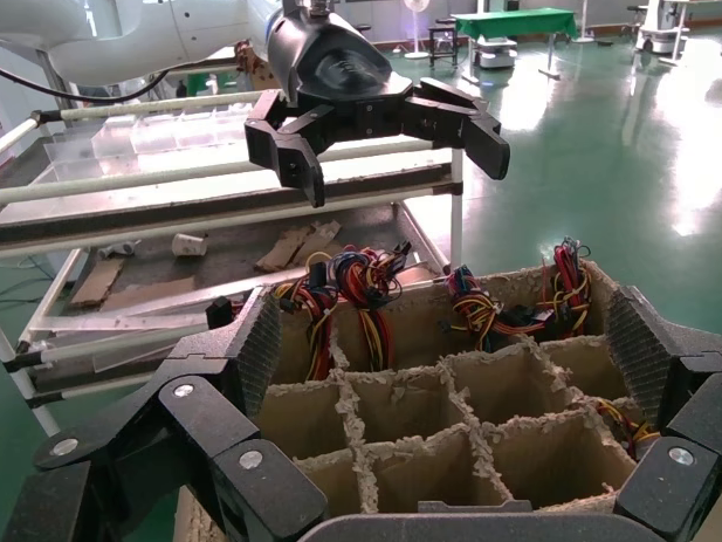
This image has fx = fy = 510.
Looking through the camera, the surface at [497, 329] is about 49.3 cm away.
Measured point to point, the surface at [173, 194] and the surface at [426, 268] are 70.5 cm apart.
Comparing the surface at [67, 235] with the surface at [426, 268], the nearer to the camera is the surface at [67, 235].
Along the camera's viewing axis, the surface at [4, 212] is 114.5 cm out.
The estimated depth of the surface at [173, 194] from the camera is 116.2 cm.
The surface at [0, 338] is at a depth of 116.2 cm.
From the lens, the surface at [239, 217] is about 112.5 cm away.
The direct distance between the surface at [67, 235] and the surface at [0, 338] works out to 28.0 cm.
